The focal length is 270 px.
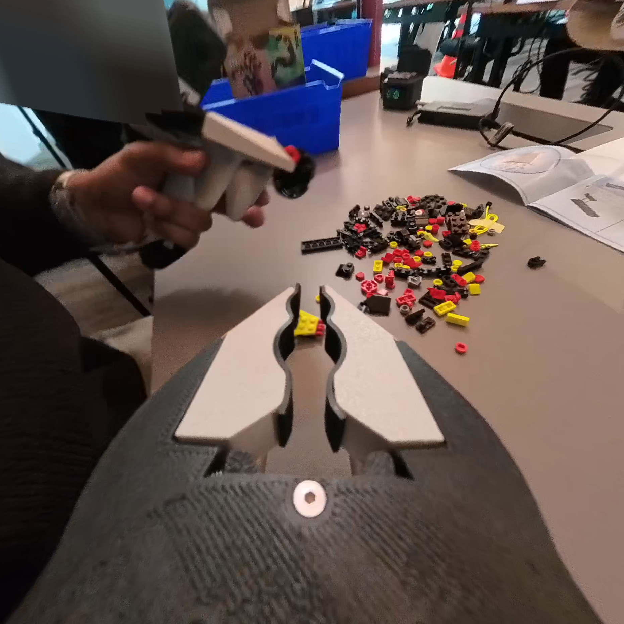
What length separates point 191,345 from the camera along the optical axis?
0.812 feet

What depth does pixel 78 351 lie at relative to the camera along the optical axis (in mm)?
215

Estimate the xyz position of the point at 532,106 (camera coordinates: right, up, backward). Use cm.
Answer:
(41.6, 38.7, -51.2)

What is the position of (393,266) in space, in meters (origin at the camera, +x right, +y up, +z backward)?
(0.084, 0.046, -0.279)

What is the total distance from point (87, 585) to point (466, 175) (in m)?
0.480

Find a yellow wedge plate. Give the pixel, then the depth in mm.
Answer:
(305, 324), 232 mm

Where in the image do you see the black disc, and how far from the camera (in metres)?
(295, 179), 0.176 metres

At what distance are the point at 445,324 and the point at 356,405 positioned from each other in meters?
0.184

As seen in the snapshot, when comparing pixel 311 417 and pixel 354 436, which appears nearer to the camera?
pixel 354 436

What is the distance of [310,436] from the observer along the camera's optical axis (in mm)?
182

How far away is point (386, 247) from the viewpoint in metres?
0.299

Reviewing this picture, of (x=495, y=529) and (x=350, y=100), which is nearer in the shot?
(x=495, y=529)

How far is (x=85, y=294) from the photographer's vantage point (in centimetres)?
149.5

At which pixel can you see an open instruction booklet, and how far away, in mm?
[565,187], 323 mm

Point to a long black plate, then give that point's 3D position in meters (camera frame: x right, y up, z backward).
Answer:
(320, 245), at (0.010, 0.076, -0.313)

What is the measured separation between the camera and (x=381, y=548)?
0.044 metres

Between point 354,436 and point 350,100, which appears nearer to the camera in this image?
point 354,436

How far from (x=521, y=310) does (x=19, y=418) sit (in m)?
0.343

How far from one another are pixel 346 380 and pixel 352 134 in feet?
1.986

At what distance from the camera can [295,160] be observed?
17.4 centimetres

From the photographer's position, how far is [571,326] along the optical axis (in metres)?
0.209

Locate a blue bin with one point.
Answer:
(285, 117)
